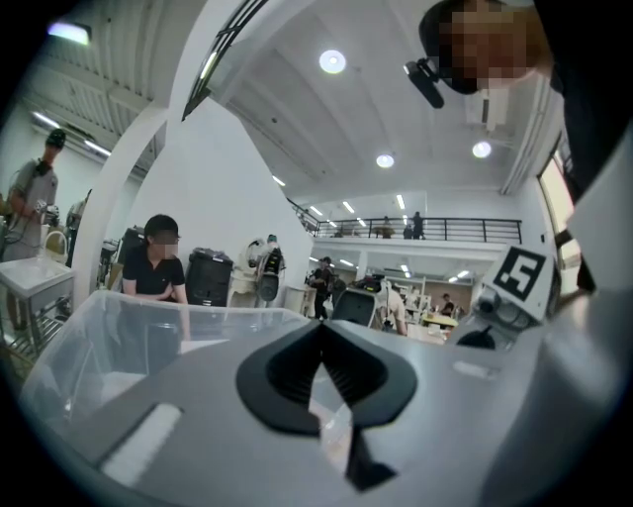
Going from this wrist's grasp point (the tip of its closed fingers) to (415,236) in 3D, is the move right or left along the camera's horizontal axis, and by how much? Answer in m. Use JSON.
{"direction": "right", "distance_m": 3.705}

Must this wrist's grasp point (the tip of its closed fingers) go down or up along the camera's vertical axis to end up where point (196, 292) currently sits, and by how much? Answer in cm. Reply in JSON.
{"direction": "down", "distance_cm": 49.7}

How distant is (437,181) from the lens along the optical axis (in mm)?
4912

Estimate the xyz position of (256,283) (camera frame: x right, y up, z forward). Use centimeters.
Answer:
(-116.9, -69.0, 266.9)

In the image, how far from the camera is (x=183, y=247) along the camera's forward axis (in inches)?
71.79

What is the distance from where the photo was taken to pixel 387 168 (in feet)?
17.583

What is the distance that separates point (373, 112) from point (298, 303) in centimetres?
602.3

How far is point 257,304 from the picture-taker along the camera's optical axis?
2.635 m

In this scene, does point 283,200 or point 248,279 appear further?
point 283,200

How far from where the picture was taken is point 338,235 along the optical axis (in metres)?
6.889

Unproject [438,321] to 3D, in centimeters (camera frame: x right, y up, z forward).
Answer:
(210.4, -129.9, 204.4)

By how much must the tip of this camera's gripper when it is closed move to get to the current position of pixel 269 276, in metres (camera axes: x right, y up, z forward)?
(-0.898, -0.483, 2.509)

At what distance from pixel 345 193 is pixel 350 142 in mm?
2642

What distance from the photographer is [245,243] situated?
277.1 centimetres

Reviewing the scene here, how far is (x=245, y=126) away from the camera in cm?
463.5

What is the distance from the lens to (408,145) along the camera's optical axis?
4.173 m

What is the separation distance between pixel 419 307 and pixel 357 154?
5.825 metres

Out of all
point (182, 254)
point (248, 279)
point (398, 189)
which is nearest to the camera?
point (182, 254)

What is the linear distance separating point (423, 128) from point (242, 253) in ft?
20.613

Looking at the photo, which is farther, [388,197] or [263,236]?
[388,197]

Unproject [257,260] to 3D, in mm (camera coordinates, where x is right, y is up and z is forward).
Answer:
(-1198, -269, 2820)

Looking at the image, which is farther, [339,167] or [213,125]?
[339,167]

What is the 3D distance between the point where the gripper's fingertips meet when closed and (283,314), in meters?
0.532

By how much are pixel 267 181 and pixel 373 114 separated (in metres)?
4.026

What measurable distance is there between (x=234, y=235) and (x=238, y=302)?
123.2 centimetres

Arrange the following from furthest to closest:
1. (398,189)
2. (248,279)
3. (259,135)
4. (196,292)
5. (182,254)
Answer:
1. (398,189)
2. (259,135)
3. (248,279)
4. (182,254)
5. (196,292)

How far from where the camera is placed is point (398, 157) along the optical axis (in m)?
4.773
